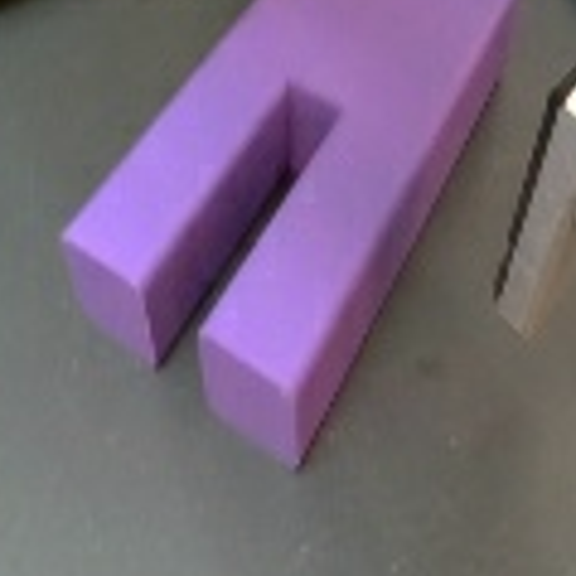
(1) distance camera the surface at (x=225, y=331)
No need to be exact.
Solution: Approx. 0.13m
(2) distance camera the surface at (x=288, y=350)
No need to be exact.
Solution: Approx. 0.13m
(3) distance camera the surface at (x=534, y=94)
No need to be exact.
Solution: Approx. 0.19m
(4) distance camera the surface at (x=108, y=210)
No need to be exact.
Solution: Approx. 0.15m
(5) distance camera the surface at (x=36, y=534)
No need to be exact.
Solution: Approx. 0.14m
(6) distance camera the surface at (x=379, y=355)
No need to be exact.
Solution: Approx. 0.15m
